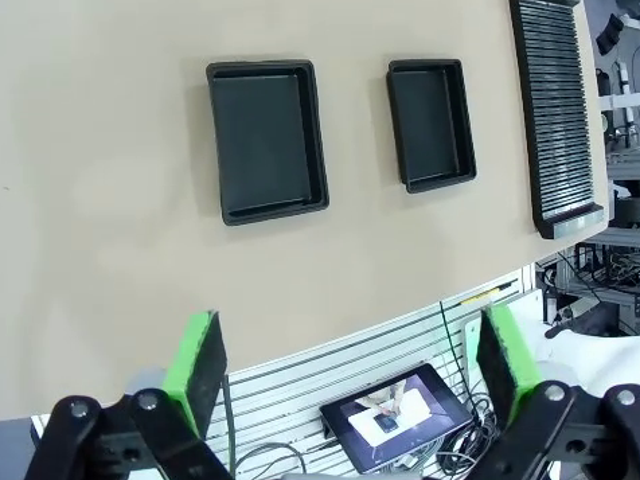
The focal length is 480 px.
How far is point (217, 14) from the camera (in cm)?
56.8
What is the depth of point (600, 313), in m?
2.318
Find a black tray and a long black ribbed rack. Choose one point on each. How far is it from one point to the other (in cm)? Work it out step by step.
Black tray: pixel (265, 102), depth ≈ 59.9 cm
Long black ribbed rack: pixel (543, 15), depth ≈ 84.4 cm
Gap in the image plane ≈ 52.0 cm
Depth gap = 84.4 - 59.9 = 24.5 cm
Straight-line distance = √(gap in the image plane² + depth gap²) = √(52.0² + 24.5²) = 57.5 cm
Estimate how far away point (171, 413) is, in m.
0.096
